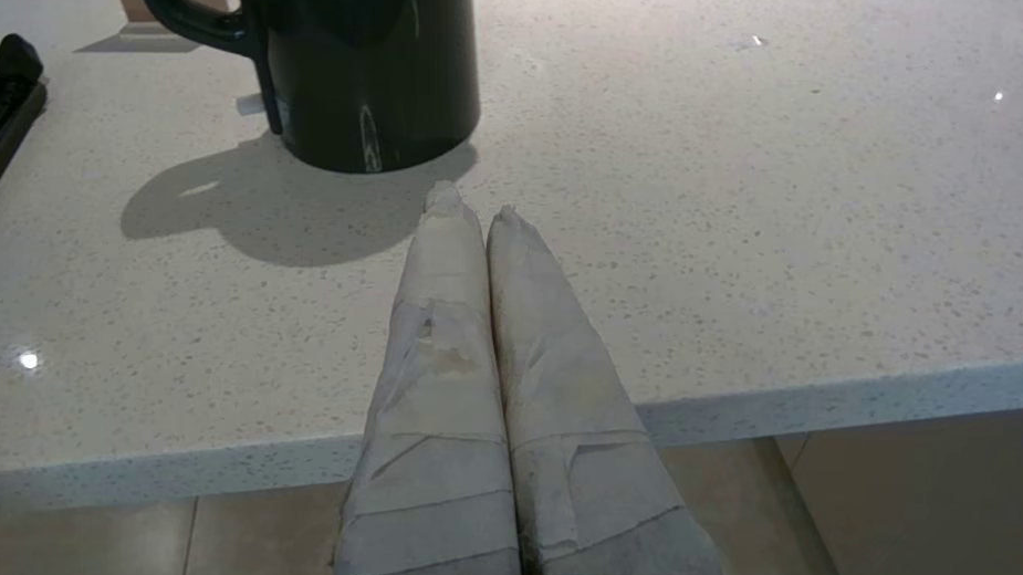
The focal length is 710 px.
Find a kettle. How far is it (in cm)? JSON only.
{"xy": [364, 16], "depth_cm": 38.2}
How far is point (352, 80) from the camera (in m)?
0.406
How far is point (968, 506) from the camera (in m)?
0.758
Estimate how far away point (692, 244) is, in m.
0.379
